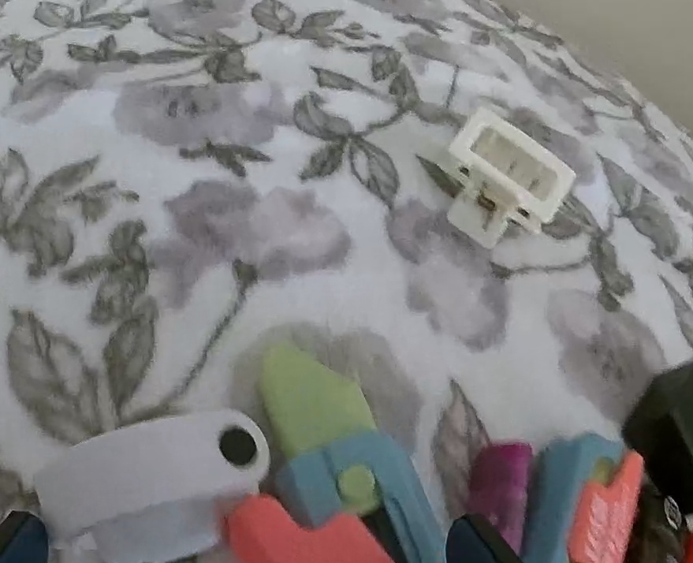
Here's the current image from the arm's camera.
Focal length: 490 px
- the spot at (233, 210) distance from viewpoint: 17.8 cm
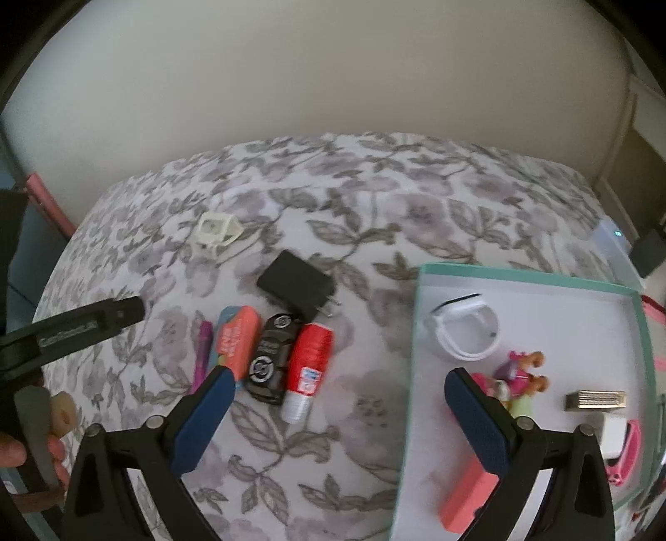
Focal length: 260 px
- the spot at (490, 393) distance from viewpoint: 12.8 cm
